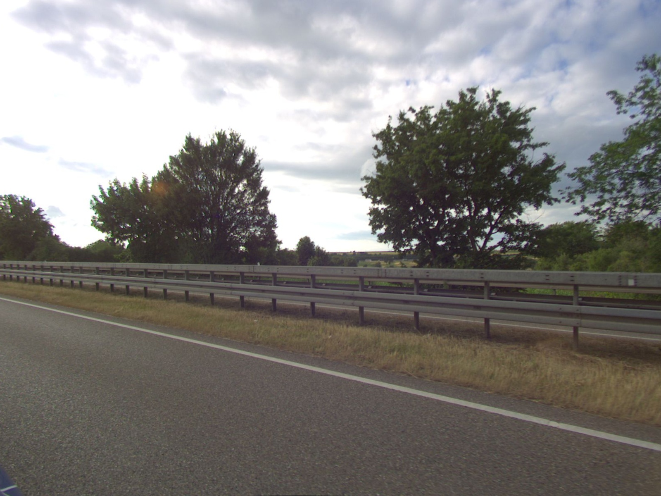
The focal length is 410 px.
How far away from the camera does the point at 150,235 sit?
36.3m

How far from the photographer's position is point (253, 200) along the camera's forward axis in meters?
34.2

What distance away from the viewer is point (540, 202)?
22.1 meters

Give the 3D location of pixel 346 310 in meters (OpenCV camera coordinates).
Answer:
(0.39, 1.52, 10.40)

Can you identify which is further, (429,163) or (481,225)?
(429,163)

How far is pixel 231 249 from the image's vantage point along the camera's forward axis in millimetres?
32142

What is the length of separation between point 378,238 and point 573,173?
33.2 ft

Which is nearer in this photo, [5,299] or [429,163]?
[5,299]

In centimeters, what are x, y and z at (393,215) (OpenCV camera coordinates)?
(350, -179, 2361)

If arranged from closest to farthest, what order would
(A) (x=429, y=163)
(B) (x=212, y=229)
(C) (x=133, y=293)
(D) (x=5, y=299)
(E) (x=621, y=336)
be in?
(E) (x=621, y=336)
(D) (x=5, y=299)
(C) (x=133, y=293)
(A) (x=429, y=163)
(B) (x=212, y=229)

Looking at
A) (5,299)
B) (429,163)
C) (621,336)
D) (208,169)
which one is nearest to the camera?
(621,336)

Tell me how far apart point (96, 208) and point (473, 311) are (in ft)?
121

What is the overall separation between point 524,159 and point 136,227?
2990cm

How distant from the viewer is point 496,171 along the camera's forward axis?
1920 cm

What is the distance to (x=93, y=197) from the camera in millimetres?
36333

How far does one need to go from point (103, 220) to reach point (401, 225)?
92.3 feet

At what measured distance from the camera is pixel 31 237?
2253 inches

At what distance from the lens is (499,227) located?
21.9 metres

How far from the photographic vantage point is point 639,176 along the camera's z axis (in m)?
16.1

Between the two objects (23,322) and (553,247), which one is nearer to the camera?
(23,322)

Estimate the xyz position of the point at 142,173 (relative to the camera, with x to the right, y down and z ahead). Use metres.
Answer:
(-17.74, -6.80, 37.76)

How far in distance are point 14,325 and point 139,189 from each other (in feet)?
101

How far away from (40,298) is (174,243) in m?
22.8
